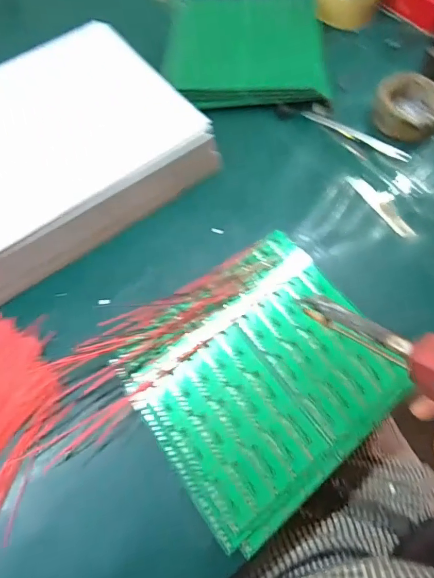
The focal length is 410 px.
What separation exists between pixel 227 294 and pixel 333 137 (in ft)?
0.879

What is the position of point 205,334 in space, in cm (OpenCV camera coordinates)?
(-1.0, 4.2, 40.5)

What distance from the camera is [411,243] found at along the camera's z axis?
45.6cm

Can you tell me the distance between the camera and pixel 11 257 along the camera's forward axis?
436mm

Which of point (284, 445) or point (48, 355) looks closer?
point (284, 445)

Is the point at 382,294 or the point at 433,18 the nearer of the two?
the point at 382,294

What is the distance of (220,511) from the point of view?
1.152ft

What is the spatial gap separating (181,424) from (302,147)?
1.163ft

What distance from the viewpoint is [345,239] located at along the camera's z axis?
465 mm

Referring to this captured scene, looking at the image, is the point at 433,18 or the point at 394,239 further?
the point at 433,18

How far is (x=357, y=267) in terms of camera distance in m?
0.457

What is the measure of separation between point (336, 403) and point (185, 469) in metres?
0.142

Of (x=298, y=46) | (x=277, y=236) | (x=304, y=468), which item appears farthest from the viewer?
(x=298, y=46)

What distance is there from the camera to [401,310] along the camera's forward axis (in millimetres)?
445

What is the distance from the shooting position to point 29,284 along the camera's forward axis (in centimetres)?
45.2

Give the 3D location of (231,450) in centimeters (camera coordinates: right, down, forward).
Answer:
(1.4, 13.6, 36.8)

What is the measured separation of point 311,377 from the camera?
0.385m

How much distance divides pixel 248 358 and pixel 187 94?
374 mm

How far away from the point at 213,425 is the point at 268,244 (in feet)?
0.619

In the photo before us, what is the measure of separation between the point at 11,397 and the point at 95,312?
10.5cm

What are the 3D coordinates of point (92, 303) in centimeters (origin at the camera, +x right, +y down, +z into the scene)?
(-13.0, 1.3, 44.6)

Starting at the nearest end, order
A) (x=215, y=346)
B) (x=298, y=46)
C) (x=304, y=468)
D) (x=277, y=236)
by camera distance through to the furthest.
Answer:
(x=304, y=468) → (x=215, y=346) → (x=277, y=236) → (x=298, y=46)

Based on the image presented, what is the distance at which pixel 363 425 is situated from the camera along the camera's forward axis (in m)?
0.372
